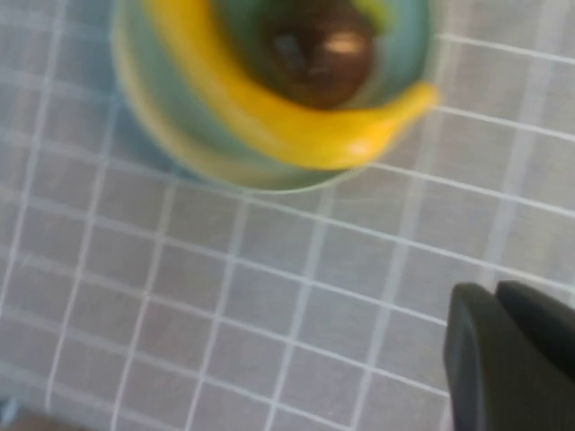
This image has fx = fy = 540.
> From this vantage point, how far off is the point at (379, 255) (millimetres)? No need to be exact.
~296 mm
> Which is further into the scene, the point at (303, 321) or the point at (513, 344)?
the point at (303, 321)
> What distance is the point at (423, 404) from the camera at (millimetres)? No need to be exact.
~300 mm
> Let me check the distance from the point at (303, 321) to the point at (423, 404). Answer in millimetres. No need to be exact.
~80 mm
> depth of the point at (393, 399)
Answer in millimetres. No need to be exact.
~303 mm
